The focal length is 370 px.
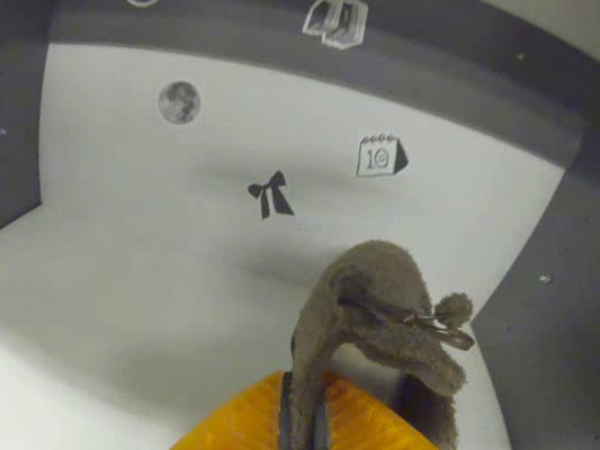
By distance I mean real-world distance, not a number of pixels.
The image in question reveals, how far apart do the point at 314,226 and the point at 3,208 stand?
1.029 ft

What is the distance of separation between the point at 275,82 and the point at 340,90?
0.165 ft

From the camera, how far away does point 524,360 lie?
0.231 metres

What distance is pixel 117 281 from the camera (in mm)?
280

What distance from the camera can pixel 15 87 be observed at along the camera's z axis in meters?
0.228

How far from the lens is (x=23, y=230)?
0.951ft

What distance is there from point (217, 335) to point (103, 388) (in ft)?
0.333

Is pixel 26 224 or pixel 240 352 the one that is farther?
pixel 26 224

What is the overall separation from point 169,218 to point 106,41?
0.663 feet

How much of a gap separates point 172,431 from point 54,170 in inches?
12.17

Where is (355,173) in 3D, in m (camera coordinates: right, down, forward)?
(0.044, -0.047, 0.284)

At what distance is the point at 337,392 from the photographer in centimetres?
13.0

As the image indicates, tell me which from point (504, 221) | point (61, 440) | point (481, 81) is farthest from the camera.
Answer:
point (504, 221)

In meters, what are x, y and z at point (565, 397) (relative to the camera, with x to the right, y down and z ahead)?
(0.182, 0.132, 0.167)

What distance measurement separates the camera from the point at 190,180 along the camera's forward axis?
0.303m

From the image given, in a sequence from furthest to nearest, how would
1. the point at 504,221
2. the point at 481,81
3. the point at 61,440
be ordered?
the point at 504,221 > the point at 481,81 > the point at 61,440

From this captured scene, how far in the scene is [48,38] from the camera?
0.787 ft

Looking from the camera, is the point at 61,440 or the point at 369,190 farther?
the point at 369,190

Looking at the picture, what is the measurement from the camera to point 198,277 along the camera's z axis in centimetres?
31.8

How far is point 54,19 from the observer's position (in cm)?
23.0

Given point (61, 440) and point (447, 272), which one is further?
point (447, 272)

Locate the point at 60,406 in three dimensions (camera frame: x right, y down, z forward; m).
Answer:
(-0.147, 0.125, 0.156)

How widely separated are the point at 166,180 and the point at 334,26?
205 millimetres
